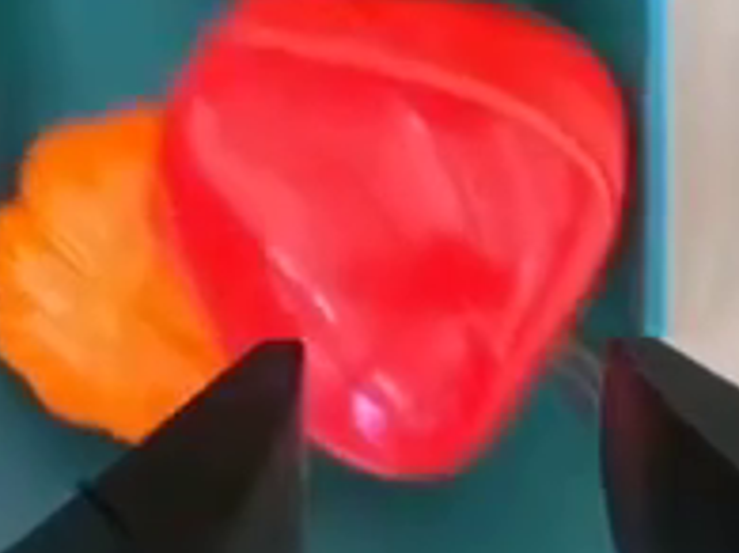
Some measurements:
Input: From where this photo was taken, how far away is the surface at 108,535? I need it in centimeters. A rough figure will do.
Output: 7 centimeters.
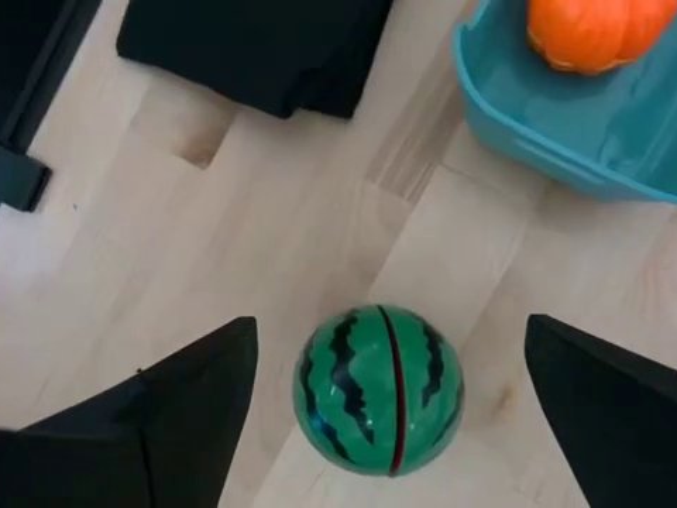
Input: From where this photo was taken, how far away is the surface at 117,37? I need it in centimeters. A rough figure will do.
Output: 22 centimeters.
